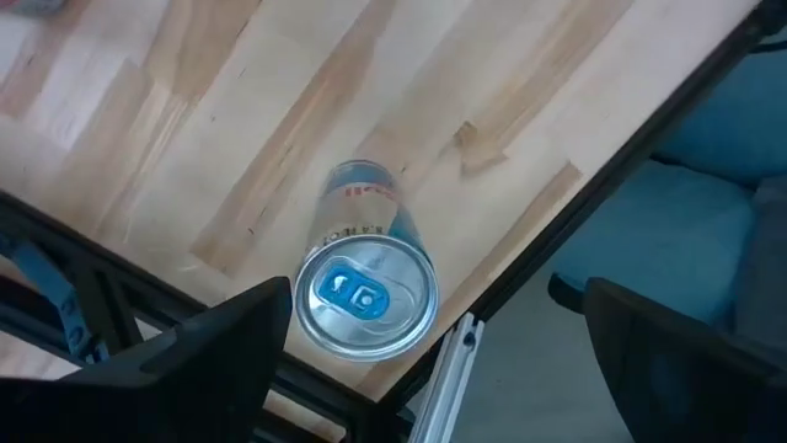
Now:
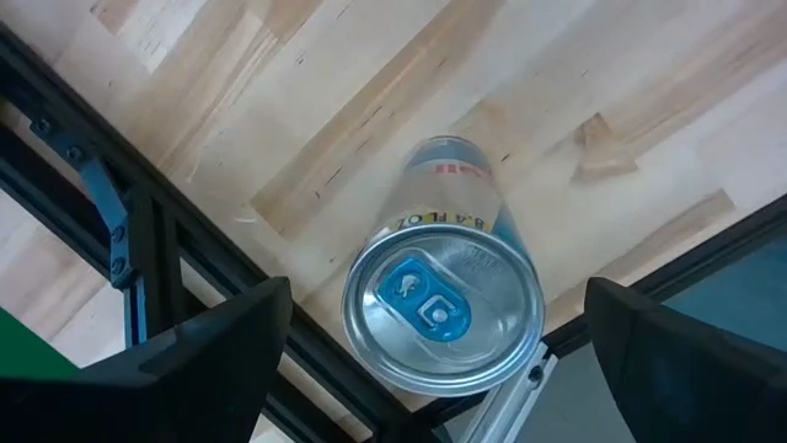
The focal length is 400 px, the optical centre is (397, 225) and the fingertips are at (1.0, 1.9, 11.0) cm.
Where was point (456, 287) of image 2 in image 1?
[373, 277]
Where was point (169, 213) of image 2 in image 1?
[113, 278]
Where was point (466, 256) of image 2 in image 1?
[376, 254]
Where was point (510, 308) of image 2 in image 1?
[414, 284]
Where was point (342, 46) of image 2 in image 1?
[248, 99]
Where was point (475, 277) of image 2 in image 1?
[385, 267]
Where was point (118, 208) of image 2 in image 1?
[61, 283]
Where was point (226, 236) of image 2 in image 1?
[173, 287]
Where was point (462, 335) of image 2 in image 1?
[386, 310]
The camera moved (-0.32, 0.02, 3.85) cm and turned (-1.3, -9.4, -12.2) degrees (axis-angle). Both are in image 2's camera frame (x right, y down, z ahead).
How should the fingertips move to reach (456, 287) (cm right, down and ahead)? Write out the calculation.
Match in image 1: (373, 277)
Lens distortion: small
With the camera's turn undone = (373, 277) rotated by (1.3, 9.4, 12.2) degrees = (429, 269)
Parallax in x = 429 − 456 = -27 px
Pixels from centre = 429 − 397 = 32 px
Depth = (focal length × move right − pixels from centre × move ahead) / parallax = (400 × (-0.32) − 32 × 3.85) / (-27) = (-128 − 123.2) / (-27) = -251.2 / (-27) = 9.3 cm
Right of the camera = (x − centre x) × depth / focal length = (456 − 397) × 9.3 / 400 = 1.4 cm
Down from the camera = (y − centre y) × depth / focal length = (287 − 225) × 9.3 / 400 = 1.4 cm
From the fingertips = (right, down, depth) − fingertips = (1.4, 1.4, 9.3) − (1.0, 1.9, 11.0) = (0.4, -0.5, -1.7) cm
Would closing now pinch that exact spot? yes
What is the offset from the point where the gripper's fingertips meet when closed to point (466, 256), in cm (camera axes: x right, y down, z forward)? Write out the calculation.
Match in image 1: (376, 254)
Lens distortion: small
With the camera's turn undone = (376, 254) rotated by (1.3, 9.4, 12.2) degrees = (437, 247)
Parallax in x = 437 − 466 = -29 px
Pixels from centre = 437 − 397 = 40 px
Depth = (focal length × move right − pixels from centre × move ahead) / parallax = (400 × (-0.32) − 40 × 3.85) / (-29) = (-128 − 154) / (-29) = -282 / (-29) = 9.7 cm
Right of the camera = (x − centre x) × depth / focal length = (466 − 397) × 9.7 / 400 = 1.7 cm
Down from the camera = (y − centre y) × depth / focal length = (256 − 225) × 9.7 / 400 = 0.8 cm
From the fingertips = (right, down, depth) − fingertips = (1.7, 0.8, 9.7) − (1.0, 1.9, 11.0) = (0.7, -1.1, -1.3) cm
Would closing now pinch that exact spot? maybe
